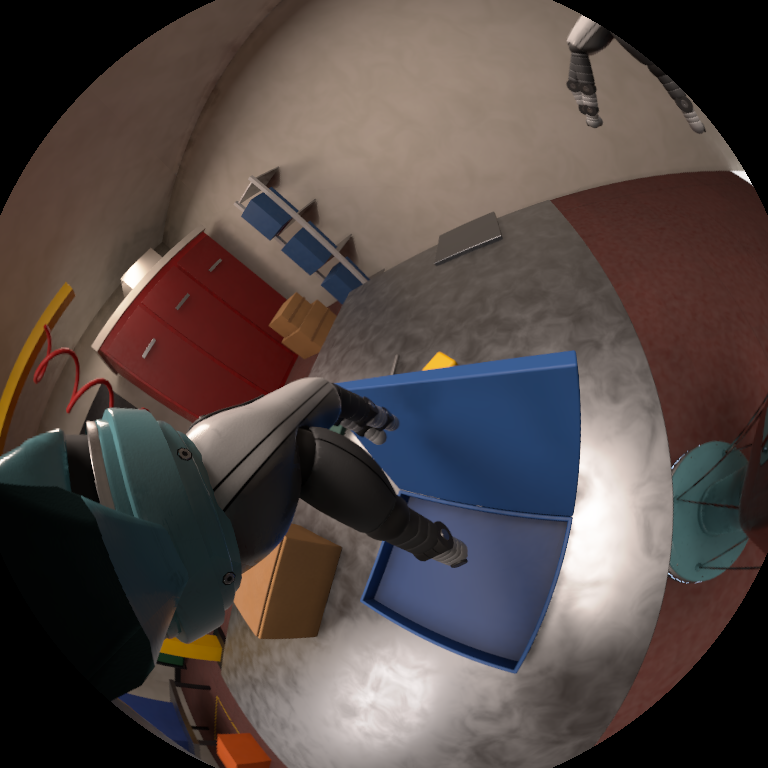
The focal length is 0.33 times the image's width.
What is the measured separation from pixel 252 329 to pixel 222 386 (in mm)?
961

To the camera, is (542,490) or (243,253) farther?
(243,253)

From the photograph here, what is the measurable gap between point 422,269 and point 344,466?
92.6cm

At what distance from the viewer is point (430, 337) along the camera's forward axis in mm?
629

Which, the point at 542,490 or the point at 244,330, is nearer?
the point at 542,490

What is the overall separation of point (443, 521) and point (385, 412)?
270 millimetres

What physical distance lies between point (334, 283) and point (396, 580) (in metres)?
3.027

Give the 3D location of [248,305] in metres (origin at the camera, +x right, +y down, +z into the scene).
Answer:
(-2.027, -1.175, 3.284)

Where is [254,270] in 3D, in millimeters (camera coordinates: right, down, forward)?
(-2335, -2047, 3829)

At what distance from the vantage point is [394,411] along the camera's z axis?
25.7 centimetres

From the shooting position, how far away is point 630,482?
0.647ft

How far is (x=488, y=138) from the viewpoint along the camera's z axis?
58.68 inches

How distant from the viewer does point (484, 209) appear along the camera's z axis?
2227 mm

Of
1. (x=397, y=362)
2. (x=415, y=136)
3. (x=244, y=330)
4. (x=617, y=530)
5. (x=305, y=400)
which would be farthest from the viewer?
(x=244, y=330)

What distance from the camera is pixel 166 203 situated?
7.921ft

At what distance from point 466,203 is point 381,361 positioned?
2.653 m

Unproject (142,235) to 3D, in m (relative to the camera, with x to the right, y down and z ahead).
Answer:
(-4.267, -2.624, 2.413)

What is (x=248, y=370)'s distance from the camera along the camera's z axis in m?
3.187

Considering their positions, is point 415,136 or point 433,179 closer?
point 415,136

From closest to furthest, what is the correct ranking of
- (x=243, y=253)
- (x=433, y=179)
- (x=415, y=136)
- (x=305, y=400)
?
(x=305, y=400) → (x=415, y=136) → (x=433, y=179) → (x=243, y=253)

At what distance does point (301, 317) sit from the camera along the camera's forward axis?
10.241 feet

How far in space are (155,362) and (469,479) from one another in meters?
3.495

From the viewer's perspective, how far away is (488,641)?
0.623 ft
